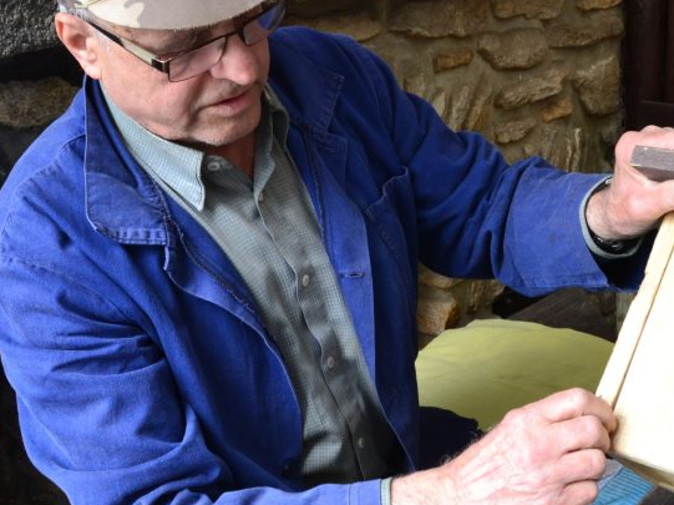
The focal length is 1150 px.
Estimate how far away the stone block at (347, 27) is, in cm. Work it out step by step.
Opposite edges: (303, 18), (373, 38)
True size ≈ 18.1 cm
Size in the image = √((373 − 303)² + (38 − 18)²) = 73 px
Distance = focal length × true size ÷ size in the image = 1150 × 18.1 ÷ 73 = 285.1 cm
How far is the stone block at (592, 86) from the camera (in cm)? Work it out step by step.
Opposite edges: (598, 59), (598, 116)
True size ≈ 18.6 cm
Size in the image = 116 − 59 = 57 px
Distance = focal length × true size ÷ size in the image = 1150 × 18.6 ÷ 57 = 375.3 cm
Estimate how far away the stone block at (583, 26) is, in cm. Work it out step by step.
Opposite edges: (546, 38), (623, 22)
True size ≈ 25.3 cm
Size in the image = √((623 − 546)² + (38 − 22)²) = 79 px
Distance = focal length × true size ÷ size in the image = 1150 × 25.3 ÷ 79 = 368.3 cm
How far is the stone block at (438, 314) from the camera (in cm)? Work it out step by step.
Opposite edges: (432, 287), (432, 336)
True size ≈ 13.6 cm
Size in the image = 336 − 287 = 49 px
Distance = focal length × true size ÷ size in the image = 1150 × 13.6 ÷ 49 = 319.2 cm
